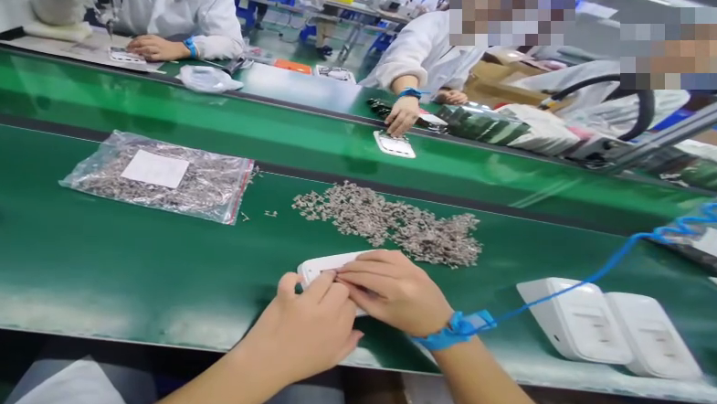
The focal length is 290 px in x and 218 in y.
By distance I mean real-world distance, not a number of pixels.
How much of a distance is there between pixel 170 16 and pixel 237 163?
804 millimetres

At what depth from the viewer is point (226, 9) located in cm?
78.0

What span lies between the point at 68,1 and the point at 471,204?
1.361 metres

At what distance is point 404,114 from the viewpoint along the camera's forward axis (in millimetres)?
809

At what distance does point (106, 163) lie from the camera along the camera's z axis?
0.330m

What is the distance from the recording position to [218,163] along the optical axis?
43.4 cm

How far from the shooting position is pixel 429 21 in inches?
39.91

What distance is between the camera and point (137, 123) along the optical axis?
838 millimetres

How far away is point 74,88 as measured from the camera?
2.082 ft

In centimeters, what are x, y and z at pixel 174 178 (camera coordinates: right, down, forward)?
(-26.1, -4.4, 36.1)

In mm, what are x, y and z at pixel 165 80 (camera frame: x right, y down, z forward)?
(-458, -401, 582)

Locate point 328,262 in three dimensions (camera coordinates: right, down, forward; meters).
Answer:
(-0.039, 0.101, 0.382)

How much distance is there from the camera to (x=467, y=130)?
1030mm

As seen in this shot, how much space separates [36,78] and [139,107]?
0.296 meters

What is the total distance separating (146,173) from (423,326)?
414 mm

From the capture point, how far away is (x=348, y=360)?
0.354 metres
